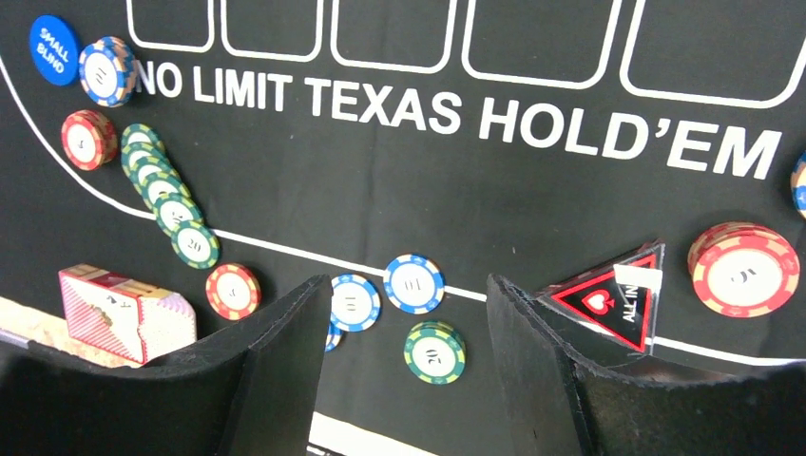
how far sideways is the blue button at pixel column 51, row 38 from the tool tip Answer: Left by 26.3 cm.
how far is the blue button at pixel column 51, row 38 in front of gripper along the direction its pointing Answer: 23.0 cm.
